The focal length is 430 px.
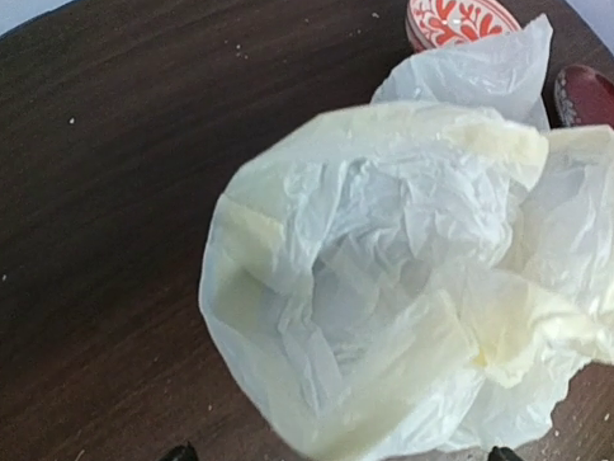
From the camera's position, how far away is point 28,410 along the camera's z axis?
0.708 feet

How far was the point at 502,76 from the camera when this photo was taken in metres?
0.232

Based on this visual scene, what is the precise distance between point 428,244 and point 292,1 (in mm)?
298

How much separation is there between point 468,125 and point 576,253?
0.072 metres

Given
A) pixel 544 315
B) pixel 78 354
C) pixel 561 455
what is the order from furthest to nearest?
pixel 561 455, pixel 78 354, pixel 544 315

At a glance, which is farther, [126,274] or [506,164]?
[126,274]

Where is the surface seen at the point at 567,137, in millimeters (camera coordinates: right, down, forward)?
(122, -45, 172)

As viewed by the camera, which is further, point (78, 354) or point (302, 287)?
point (78, 354)

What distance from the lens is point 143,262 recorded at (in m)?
0.261

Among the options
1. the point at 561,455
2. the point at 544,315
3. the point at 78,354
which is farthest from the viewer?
the point at 561,455

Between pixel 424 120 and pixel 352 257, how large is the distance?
0.060 m

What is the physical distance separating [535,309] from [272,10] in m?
0.328

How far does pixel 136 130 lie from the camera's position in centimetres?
28.9

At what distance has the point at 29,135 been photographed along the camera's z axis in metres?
0.273

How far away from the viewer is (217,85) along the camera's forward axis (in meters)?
0.312

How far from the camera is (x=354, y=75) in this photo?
1.105 feet

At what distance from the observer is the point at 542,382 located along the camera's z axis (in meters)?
0.155

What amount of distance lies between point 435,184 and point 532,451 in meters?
0.243

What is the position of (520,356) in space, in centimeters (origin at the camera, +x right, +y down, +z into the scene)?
(7.8, 4.6, 13.8)

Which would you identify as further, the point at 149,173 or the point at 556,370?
the point at 149,173

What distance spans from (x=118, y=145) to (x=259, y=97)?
11.1 cm

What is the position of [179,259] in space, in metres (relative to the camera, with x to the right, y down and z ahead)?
(-0.082, 0.018, 0.265)

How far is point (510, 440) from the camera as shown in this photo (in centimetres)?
16.5
